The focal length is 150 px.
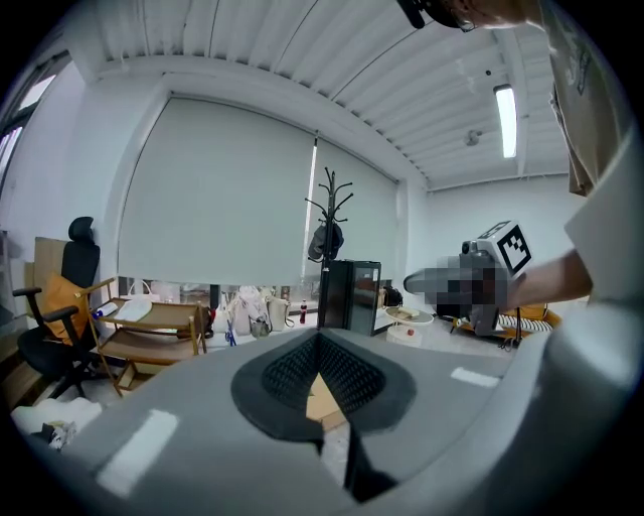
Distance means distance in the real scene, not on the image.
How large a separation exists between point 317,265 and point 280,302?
0.60 meters

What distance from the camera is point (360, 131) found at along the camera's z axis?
1.67 meters

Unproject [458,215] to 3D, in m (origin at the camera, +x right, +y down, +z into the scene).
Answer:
(2.896, -0.842, 2.467)

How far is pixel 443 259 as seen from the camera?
2693mm

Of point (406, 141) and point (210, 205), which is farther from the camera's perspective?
point (406, 141)

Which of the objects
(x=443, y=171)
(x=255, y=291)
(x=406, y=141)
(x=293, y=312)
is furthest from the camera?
(x=443, y=171)

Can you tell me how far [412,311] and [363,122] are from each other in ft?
8.61

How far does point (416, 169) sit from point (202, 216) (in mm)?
3488

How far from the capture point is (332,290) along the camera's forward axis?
1.27 meters

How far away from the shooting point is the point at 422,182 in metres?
2.69

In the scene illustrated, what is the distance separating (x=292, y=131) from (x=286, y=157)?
1.300 ft

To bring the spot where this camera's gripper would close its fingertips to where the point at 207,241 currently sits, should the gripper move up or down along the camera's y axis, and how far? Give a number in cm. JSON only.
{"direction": "up", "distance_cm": 17.3}

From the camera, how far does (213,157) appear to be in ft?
3.56

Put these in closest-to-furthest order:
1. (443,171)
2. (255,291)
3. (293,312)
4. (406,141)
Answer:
1. (255,291)
2. (293,312)
3. (406,141)
4. (443,171)

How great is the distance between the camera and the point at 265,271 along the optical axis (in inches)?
54.93

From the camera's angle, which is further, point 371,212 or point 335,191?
point 371,212

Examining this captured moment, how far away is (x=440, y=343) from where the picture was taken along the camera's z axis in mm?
1669

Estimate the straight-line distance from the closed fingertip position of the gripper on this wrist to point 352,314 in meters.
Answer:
1.16

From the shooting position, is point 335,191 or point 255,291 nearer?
point 335,191

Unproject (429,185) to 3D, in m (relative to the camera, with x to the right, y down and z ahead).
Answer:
(2.447, -1.553, 2.790)

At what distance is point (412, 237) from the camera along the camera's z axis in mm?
2466

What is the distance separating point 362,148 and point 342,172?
0.57m

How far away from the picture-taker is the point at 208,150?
3.450 ft

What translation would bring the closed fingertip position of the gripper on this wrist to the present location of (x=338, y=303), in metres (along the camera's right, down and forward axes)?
(0.149, 0.343, 1.097)

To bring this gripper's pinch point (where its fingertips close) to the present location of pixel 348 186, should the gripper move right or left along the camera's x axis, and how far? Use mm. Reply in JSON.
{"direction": "right", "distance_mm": 381}

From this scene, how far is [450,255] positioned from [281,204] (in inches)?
131.03

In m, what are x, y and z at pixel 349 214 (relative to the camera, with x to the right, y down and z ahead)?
(0.393, -0.539, 1.920)
